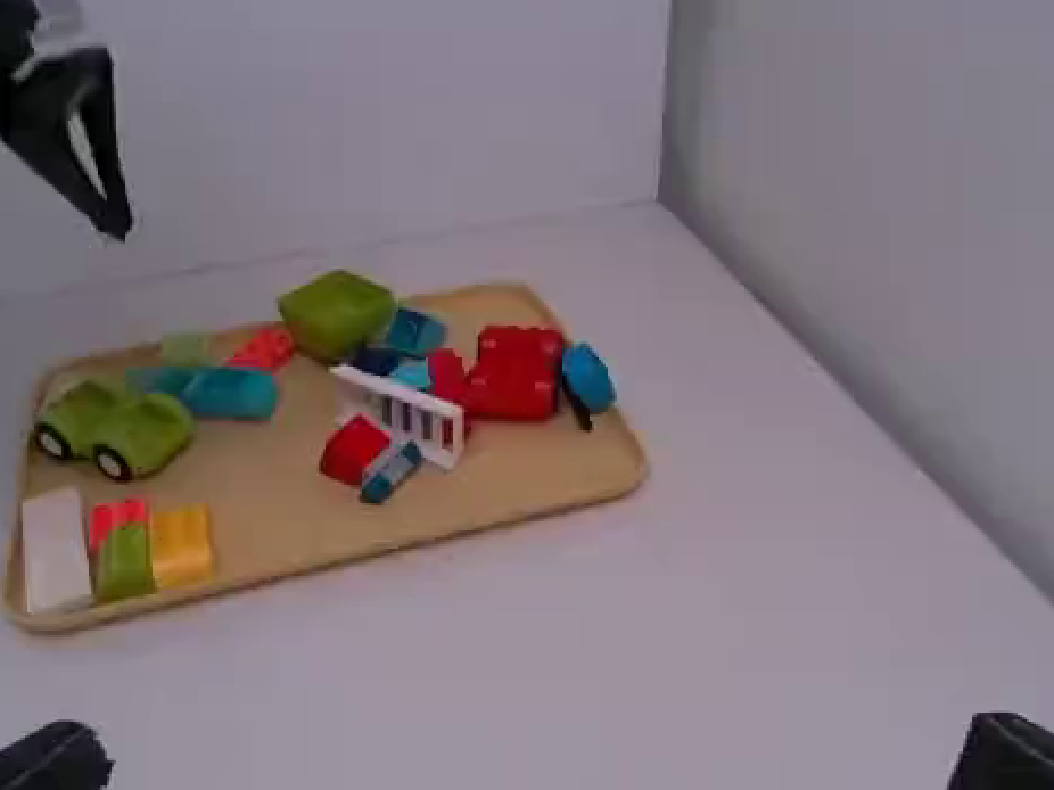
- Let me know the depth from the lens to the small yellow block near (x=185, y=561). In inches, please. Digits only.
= 19.2
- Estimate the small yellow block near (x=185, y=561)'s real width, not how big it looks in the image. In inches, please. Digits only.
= 1.2
